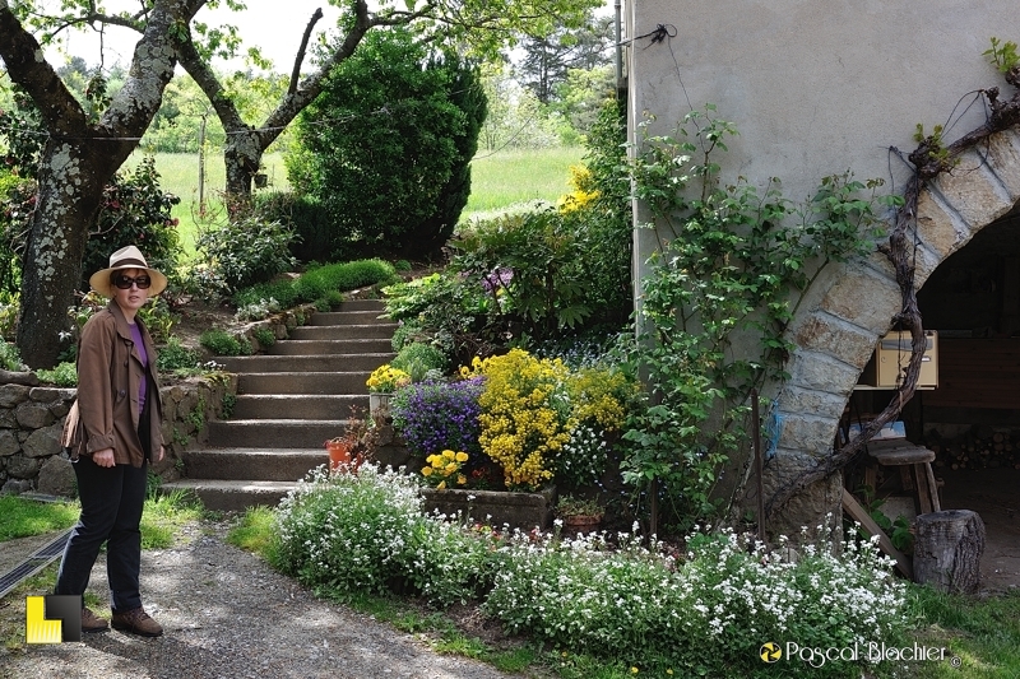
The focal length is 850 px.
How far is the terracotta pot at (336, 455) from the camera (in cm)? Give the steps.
Opposite edges: (336, 440), (336, 471)
Physical size: about 23.1 cm
Apparent size = 471 - 440 = 31 px
Depth = focal length * physical size / apparent size = 850 * 23.1 / 31 = 633.4 cm
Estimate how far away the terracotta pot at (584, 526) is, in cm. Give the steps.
Opposite edges: (563, 525), (600, 525)
Physical size: about 23.9 cm
Apparent size = 600 - 563 = 37 px
Depth = focal length * physical size / apparent size = 850 * 23.9 / 37 = 549.1 cm
